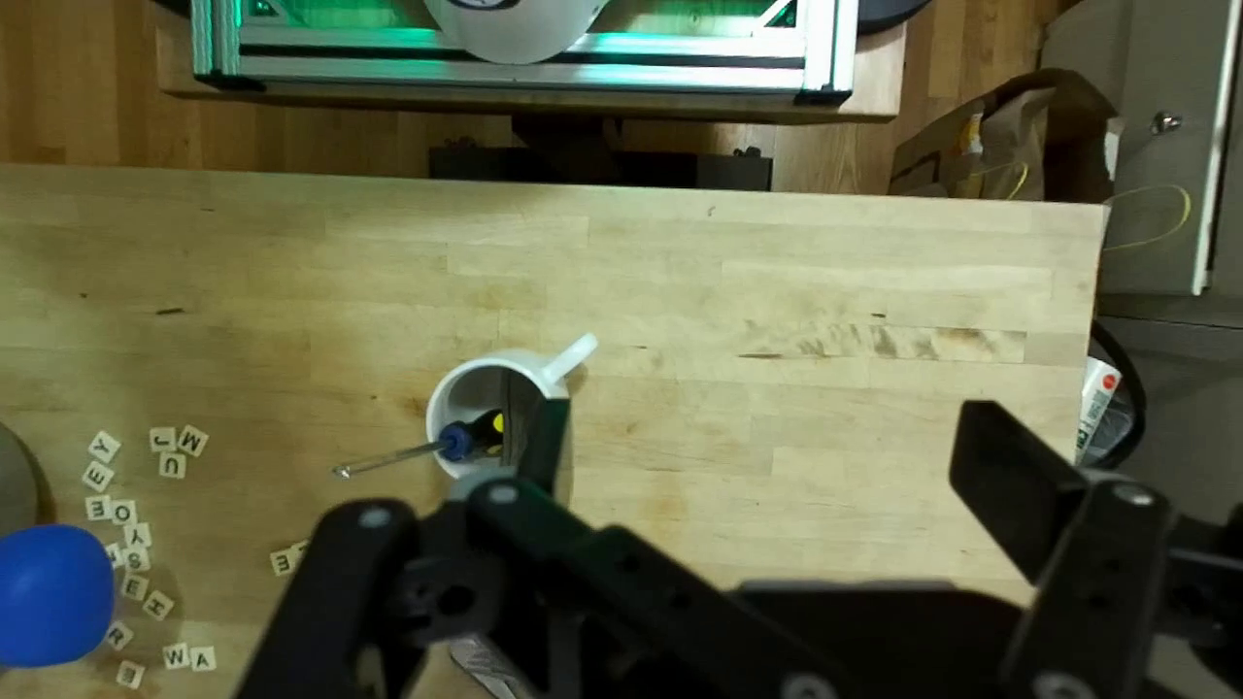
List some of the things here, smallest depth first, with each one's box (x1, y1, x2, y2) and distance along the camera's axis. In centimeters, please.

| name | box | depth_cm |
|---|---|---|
| blue plastic object | [0, 524, 114, 668] | 38.8 |
| blue screwdriver | [333, 409, 504, 479] | 43.3 |
| white mug | [425, 333, 598, 479] | 47.7 |
| aluminum frame | [191, 0, 858, 104] | 52.0 |
| gray cabinet | [1101, 317, 1243, 699] | 90.2 |
| gray cabinet | [1041, 0, 1243, 296] | 95.9 |
| brown paper bag | [889, 69, 1116, 203] | 109.4 |

